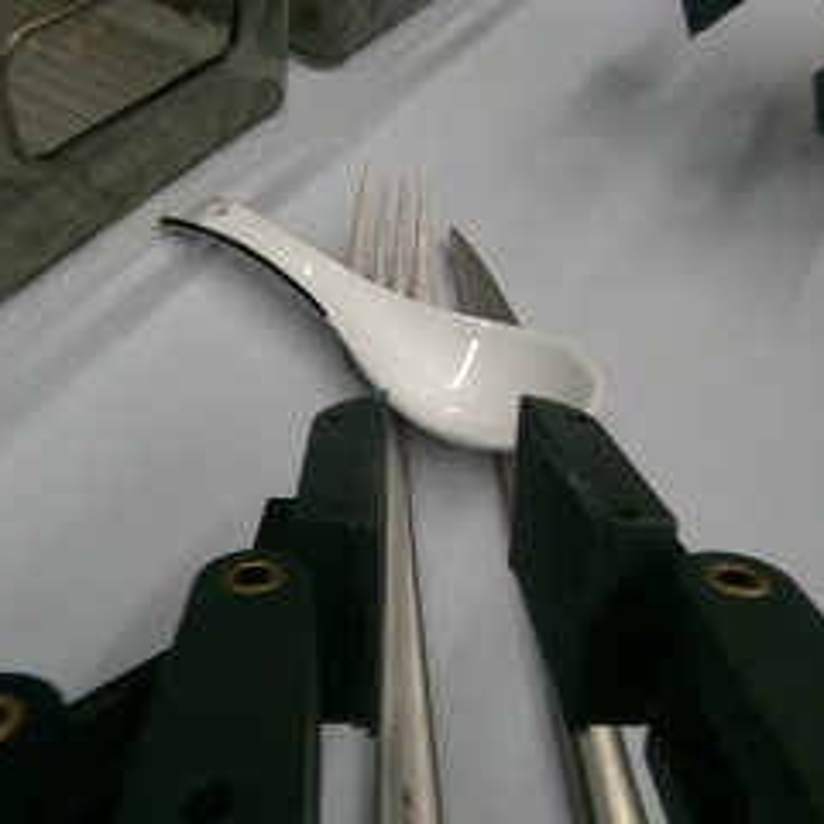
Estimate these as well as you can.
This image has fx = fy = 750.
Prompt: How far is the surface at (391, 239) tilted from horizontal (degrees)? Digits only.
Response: 3

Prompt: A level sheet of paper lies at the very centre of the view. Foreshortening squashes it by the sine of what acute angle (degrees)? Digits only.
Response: 51

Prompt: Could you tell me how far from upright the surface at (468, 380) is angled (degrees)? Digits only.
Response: 80

